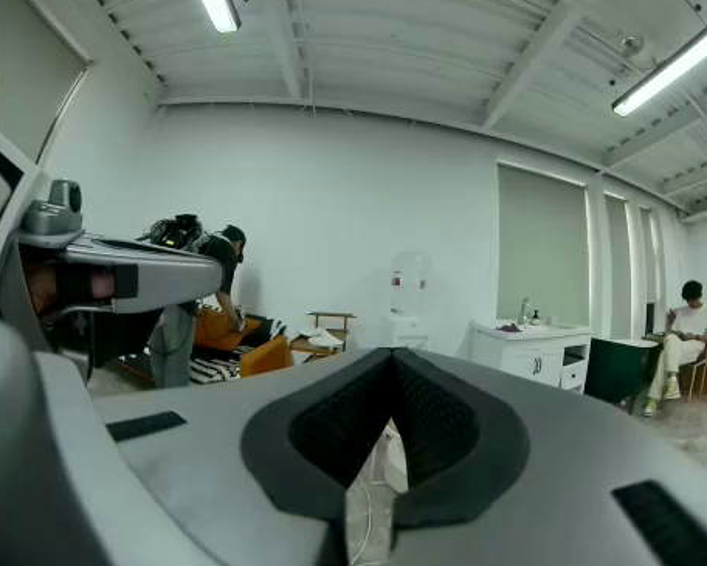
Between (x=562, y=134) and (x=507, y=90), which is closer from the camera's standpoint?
(x=507, y=90)

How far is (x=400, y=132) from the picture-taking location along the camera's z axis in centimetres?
201.8

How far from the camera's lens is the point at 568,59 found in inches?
31.76

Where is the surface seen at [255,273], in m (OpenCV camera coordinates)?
(-0.883, -0.063, 2.087)

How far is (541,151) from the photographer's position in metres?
1.941

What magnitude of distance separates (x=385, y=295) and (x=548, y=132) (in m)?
2.563

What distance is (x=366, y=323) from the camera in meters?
2.042

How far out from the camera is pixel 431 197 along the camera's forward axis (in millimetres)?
2002

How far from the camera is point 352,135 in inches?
80.52

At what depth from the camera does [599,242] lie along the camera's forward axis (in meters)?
1.919

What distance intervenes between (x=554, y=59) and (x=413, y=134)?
4.878ft

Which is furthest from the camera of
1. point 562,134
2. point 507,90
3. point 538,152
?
point 538,152

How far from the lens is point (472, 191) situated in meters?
1.977

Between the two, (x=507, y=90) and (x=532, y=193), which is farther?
(x=532, y=193)

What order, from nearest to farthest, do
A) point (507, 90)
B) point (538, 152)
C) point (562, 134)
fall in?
1. point (507, 90)
2. point (562, 134)
3. point (538, 152)

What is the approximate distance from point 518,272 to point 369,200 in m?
1.663

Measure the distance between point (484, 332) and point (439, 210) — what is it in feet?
3.828

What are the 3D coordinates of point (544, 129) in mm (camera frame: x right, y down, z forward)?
(2083, -1612, 1678)

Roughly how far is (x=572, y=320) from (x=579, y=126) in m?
2.203

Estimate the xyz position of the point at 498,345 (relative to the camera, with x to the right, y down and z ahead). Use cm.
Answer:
(105.1, 50.4, 156.0)

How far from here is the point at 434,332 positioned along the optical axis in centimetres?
199.6

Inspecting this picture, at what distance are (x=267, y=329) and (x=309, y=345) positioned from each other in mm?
726

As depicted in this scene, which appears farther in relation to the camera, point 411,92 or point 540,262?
point 540,262
